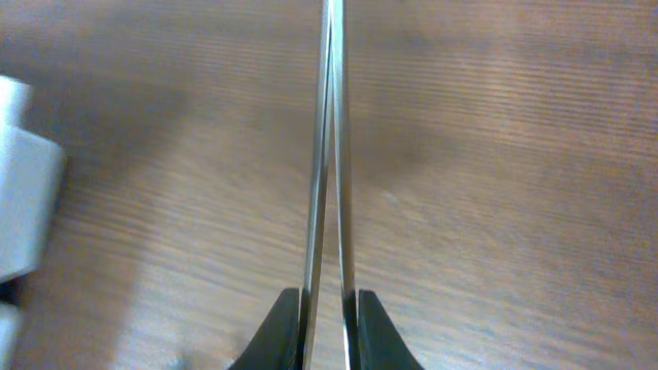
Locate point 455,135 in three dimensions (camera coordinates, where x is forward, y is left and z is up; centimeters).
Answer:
(17.0, -6.6, 2.5)

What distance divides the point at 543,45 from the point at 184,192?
0.690 ft

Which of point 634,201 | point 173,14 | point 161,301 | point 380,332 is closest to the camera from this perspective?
point 380,332

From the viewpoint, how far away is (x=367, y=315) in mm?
73

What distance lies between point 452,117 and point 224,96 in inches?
5.15

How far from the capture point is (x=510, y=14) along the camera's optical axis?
6.76 inches

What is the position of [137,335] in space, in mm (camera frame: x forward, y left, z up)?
(191, 109, -88)

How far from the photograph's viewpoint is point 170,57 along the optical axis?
8.33 inches

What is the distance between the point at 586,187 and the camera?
6.05 inches

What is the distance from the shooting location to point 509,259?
156 millimetres

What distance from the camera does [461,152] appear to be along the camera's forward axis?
168mm

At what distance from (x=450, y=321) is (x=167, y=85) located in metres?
0.210

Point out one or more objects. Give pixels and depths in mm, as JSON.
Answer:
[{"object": "slim steel utensil", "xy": [343, 170], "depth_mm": 178}]

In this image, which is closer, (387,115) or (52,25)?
(387,115)

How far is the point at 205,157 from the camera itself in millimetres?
198

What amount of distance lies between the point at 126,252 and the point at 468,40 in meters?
0.230

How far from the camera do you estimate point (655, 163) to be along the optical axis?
151 mm

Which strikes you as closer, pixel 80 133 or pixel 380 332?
pixel 380 332
